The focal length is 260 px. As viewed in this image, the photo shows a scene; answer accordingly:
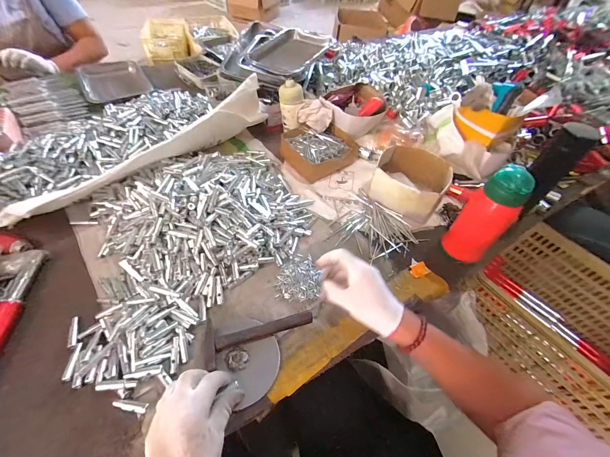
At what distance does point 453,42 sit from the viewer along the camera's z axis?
4.747ft

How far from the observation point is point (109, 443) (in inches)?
13.54

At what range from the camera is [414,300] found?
488mm

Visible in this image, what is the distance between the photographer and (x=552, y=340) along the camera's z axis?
0.752 m

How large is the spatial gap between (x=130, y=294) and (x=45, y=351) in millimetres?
133

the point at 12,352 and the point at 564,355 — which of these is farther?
the point at 564,355

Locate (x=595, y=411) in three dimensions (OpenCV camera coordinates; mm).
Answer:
(820, 518, 745)

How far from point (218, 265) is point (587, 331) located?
55.94 inches

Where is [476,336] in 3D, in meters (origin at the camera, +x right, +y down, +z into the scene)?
(0.457, 0.287, 0.703)

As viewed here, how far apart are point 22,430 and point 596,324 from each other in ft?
5.351

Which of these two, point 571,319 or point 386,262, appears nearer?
point 386,262

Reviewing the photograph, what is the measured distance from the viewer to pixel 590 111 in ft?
3.802

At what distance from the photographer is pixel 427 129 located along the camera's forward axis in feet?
2.566

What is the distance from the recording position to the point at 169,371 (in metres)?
0.396

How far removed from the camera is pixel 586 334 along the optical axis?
1.041 metres

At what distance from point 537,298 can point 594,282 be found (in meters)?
0.202

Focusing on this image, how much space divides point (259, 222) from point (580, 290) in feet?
4.170

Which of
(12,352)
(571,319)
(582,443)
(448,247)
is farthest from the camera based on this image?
(571,319)

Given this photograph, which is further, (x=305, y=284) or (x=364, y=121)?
(x=364, y=121)

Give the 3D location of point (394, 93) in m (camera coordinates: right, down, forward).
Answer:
(0.264, -0.399, 0.780)

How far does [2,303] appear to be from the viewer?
42.2 cm

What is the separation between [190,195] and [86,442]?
39.3cm

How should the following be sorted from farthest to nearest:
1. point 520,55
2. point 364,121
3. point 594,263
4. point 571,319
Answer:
point 520,55
point 571,319
point 594,263
point 364,121
